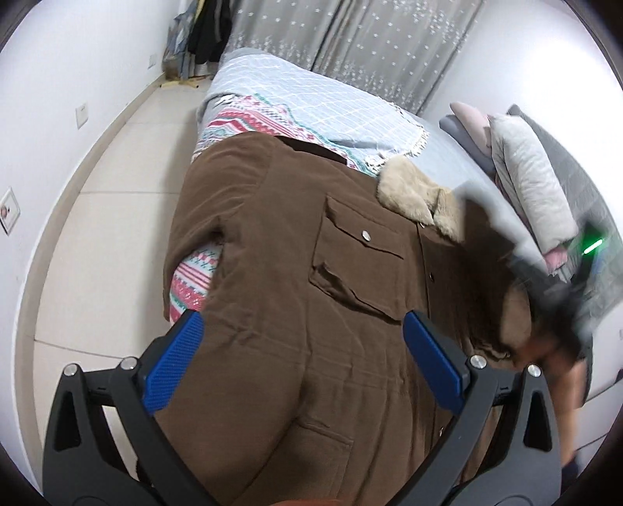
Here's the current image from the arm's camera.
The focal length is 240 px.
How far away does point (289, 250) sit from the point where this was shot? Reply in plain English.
It's 22.6 centimetres away.
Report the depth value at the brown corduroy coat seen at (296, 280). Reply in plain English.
It's about 21.0 centimetres away.
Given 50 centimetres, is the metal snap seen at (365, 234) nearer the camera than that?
Yes.
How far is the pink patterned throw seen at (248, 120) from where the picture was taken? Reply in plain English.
37.2 centimetres from the camera.
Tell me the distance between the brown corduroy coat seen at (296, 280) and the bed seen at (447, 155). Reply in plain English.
I'd say 99.6 centimetres.
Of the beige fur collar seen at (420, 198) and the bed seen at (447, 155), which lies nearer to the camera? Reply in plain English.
The closer one is the beige fur collar.
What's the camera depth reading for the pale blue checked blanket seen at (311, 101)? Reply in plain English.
59.9 centimetres or so.
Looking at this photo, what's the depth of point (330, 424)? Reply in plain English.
I'd estimate 13.7 centimetres.
